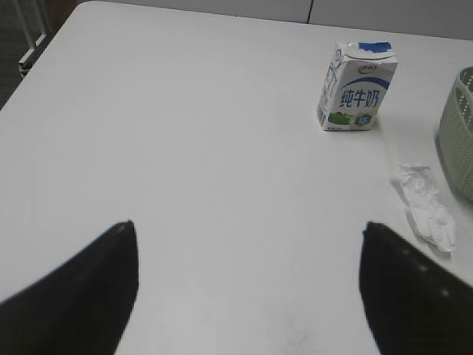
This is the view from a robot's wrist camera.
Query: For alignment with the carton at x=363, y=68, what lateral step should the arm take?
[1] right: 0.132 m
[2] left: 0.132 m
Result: [1] right: 0.132 m
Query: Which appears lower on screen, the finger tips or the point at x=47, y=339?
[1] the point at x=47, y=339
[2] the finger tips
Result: [1] the point at x=47, y=339
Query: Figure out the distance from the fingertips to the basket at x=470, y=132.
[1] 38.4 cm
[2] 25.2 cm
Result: [1] 38.4 cm
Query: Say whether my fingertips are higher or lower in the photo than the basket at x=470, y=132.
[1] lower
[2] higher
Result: [1] lower
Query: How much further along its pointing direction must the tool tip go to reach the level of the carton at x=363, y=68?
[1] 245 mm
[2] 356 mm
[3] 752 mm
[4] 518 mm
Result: [2] 356 mm
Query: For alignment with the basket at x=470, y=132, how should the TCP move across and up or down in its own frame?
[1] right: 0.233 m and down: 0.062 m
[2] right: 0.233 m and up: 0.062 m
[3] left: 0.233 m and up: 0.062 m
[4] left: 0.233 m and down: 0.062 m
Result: [1] right: 0.233 m and down: 0.062 m
